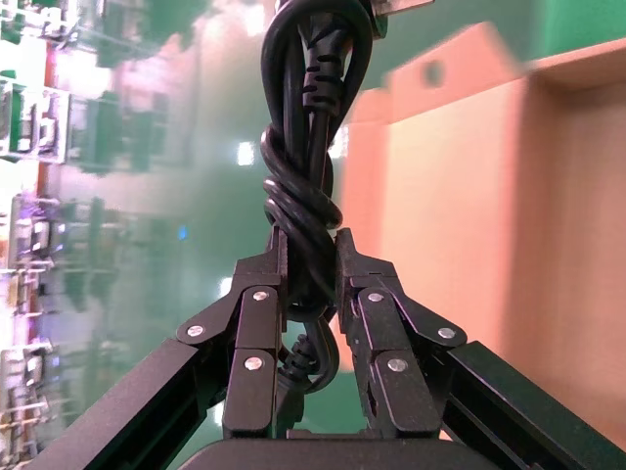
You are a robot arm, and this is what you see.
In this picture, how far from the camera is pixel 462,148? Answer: 0.327m
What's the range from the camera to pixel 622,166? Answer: 0.260m
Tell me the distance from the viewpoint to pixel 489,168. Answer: 0.315m
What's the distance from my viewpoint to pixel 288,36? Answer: 0.139m
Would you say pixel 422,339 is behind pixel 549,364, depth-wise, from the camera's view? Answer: Nope
